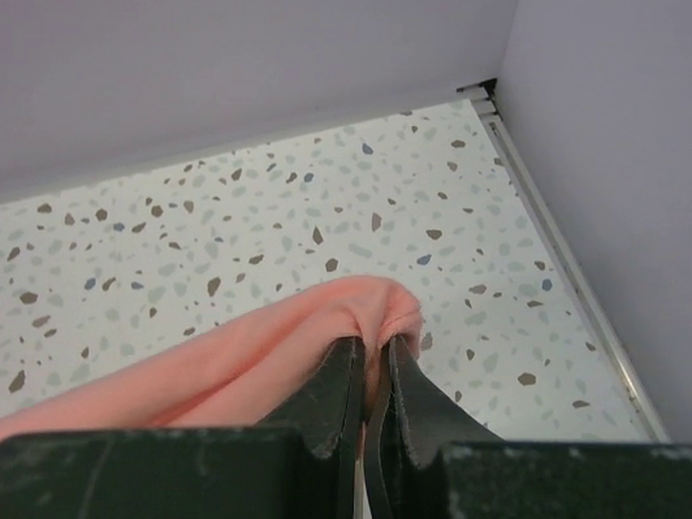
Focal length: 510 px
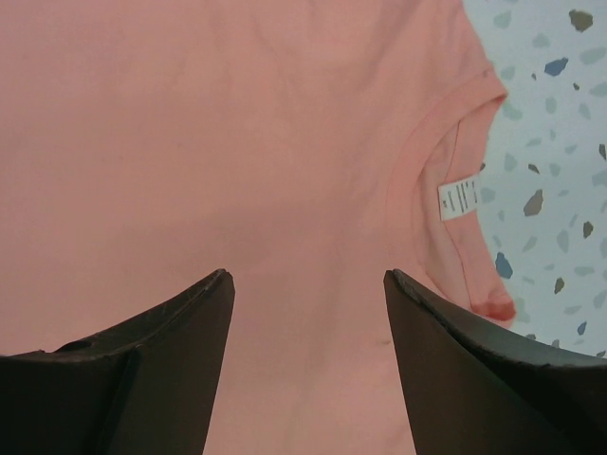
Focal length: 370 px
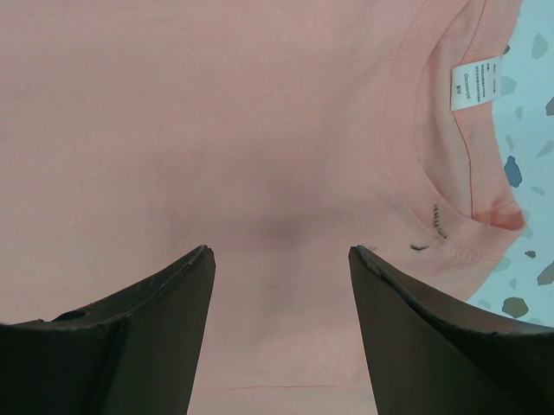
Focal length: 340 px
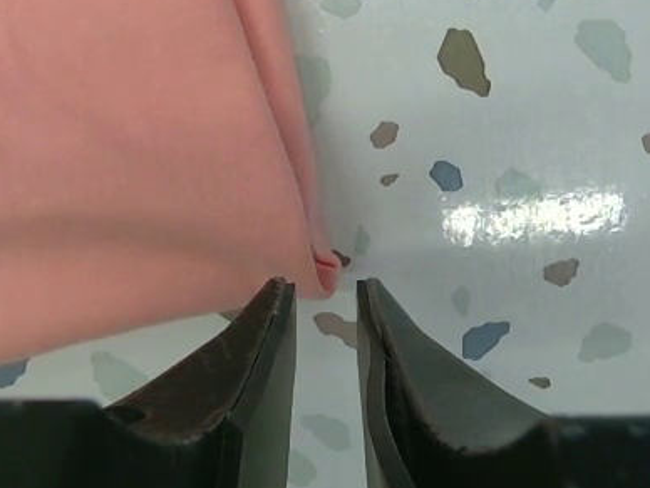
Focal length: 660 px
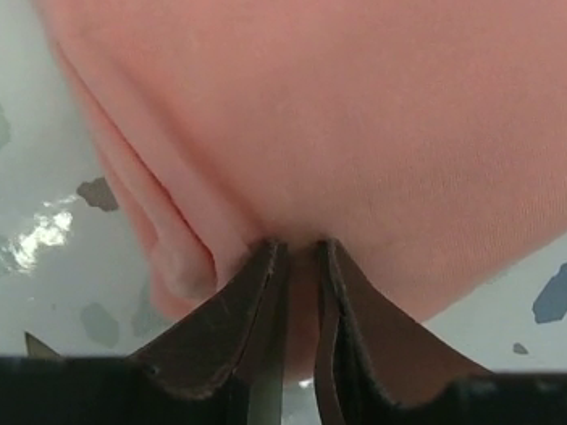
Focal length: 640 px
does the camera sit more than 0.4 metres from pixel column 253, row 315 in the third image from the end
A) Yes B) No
B

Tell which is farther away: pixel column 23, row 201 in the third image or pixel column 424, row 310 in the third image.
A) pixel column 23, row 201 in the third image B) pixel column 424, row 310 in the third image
A

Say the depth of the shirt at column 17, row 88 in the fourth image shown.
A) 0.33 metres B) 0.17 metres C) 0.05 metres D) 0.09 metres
B

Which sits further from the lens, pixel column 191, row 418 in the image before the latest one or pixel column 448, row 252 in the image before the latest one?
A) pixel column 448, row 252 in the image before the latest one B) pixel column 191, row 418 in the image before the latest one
A

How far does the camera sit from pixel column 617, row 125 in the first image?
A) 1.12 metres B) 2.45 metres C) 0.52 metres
C

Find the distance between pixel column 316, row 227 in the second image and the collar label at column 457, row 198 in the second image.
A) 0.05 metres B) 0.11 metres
B

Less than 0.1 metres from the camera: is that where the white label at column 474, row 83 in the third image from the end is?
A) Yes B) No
B

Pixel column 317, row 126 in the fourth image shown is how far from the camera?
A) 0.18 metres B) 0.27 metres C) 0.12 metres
A

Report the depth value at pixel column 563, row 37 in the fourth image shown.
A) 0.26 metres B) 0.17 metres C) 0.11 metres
B

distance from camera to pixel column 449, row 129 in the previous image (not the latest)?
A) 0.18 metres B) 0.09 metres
A

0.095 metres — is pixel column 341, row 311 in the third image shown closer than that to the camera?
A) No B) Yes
A

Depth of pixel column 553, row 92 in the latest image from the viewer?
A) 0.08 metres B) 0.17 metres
B

